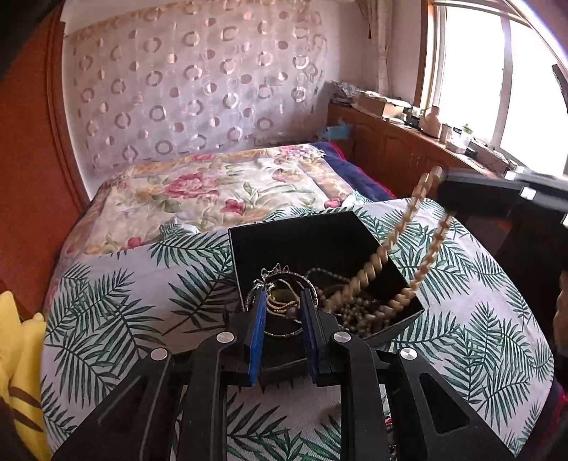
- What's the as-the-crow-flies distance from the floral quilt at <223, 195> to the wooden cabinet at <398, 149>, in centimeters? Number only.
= 123.3
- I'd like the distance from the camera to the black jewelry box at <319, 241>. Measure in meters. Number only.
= 0.224
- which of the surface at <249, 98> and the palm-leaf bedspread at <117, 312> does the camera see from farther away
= surface at <249, 98>
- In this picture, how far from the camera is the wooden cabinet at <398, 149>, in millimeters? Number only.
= 1293
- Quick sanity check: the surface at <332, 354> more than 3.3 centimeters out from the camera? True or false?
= true
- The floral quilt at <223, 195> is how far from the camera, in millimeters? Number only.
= 860
